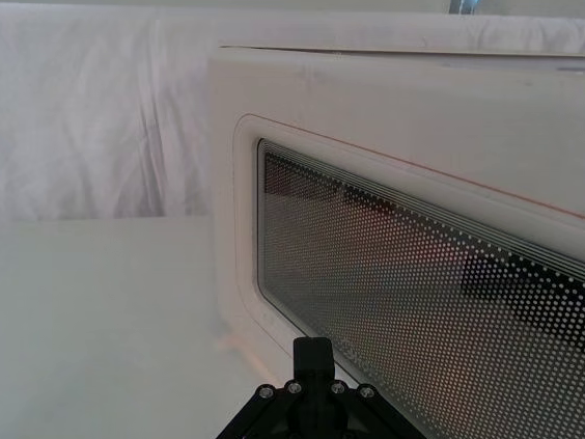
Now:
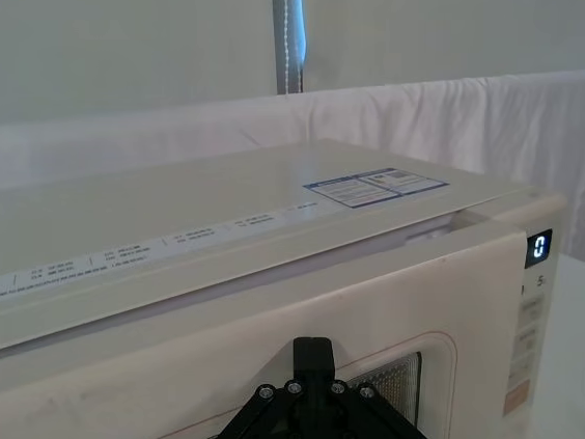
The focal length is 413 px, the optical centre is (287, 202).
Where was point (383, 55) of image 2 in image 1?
[559, 1]
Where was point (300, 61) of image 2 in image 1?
[474, 0]
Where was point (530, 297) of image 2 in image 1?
out of view
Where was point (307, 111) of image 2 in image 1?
[479, 29]
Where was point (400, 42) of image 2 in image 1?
out of view
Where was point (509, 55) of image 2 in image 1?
out of view
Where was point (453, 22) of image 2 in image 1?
out of view
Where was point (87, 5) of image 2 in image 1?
out of view
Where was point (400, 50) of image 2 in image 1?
out of view
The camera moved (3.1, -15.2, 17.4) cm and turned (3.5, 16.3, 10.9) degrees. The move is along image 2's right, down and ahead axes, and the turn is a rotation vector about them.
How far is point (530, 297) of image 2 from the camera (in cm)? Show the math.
In image 1: out of view, so can't triangulate
Depth: about 29.1 cm
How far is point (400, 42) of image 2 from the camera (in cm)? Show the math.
In image 1: out of view, so can't triangulate
Depth: about 90.8 cm
